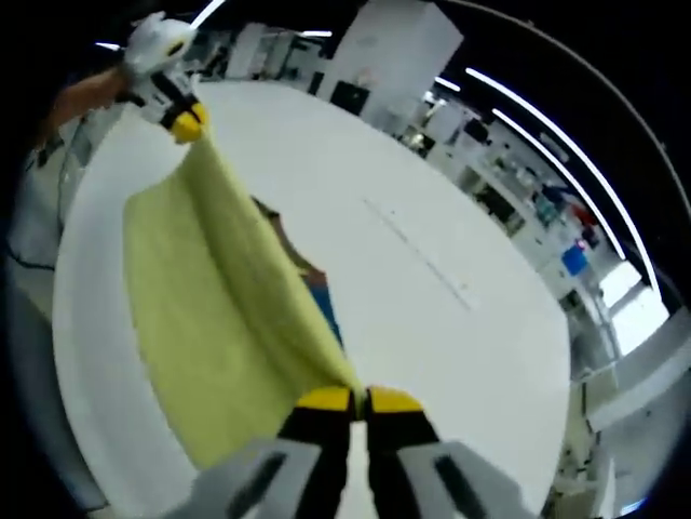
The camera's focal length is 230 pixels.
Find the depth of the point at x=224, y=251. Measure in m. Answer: About 0.145m from the camera.
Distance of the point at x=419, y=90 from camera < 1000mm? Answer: No
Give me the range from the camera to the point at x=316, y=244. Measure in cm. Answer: The point at x=316, y=244 sits about 30.4cm away.
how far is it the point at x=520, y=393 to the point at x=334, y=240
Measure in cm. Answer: Roughly 40.7cm in a straight line.
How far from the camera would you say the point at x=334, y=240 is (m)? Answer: Somewhere near 0.321m.
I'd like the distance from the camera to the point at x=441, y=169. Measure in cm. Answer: Its depth is about 196.6cm.
